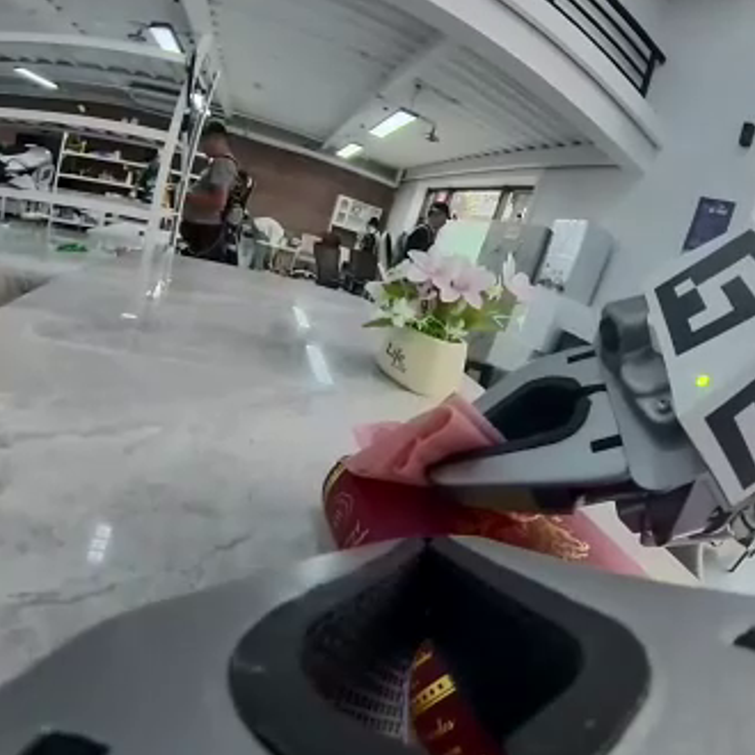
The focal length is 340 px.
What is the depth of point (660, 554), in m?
0.27
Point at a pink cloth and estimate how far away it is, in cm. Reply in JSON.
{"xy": [399, 451], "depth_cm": 17.8}
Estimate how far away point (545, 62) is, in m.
1.80
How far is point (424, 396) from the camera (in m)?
0.46
